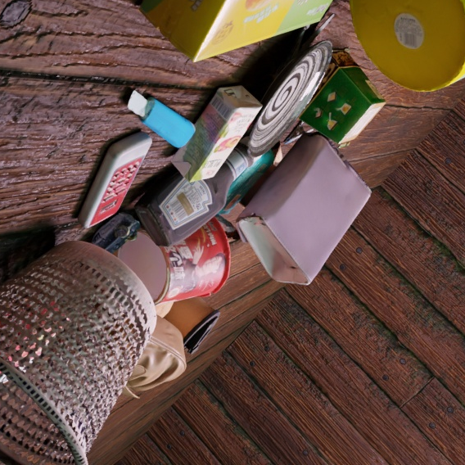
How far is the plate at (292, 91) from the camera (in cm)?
96.9
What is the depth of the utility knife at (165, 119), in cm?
78.8
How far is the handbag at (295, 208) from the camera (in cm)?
113.7
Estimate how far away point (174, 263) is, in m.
0.975
